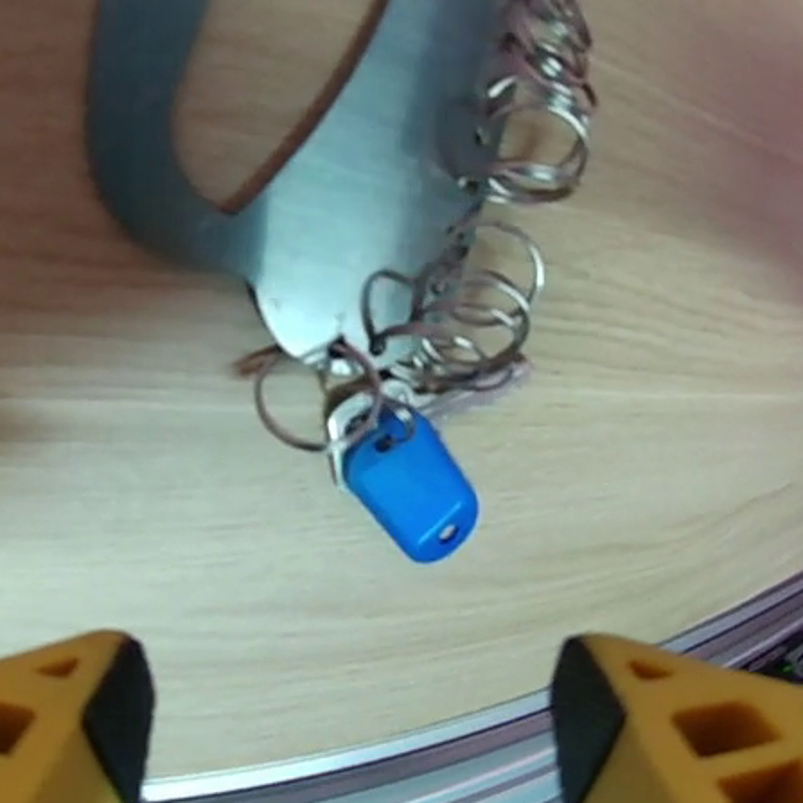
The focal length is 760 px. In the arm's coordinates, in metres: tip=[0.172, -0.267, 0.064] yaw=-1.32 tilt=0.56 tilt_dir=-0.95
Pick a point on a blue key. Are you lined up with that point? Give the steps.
Blue key: at (405, 475)
Spot straight below the gripper: (211, 485)
Offset right in the picture ≈ 0.038 m
Offset up in the picture ≈ -0.005 m
Picture right, in the arm's axes = (cos(yaw), sin(yaw)) = (cos(-1.32), sin(-1.32)) = (0.248, -0.969)
Picture up, in the arm's axes = (-sin(yaw), cos(yaw)) = (0.969, 0.248)
Move = offset right · picture right + offset up · picture up = 0.038 · (0.248, -0.969) + (-0.005) · (0.969, 0.248) = (0.005, -0.038) m
Target = tip + move = (0.172, -0.267) + (0.005, -0.038) = (0.177, -0.305) m
Distance to move = √(0.005² + (-0.038)²) = 0.038 m
Lined up (within 0.02 m)? 0.038 ≥ 0.02, so no
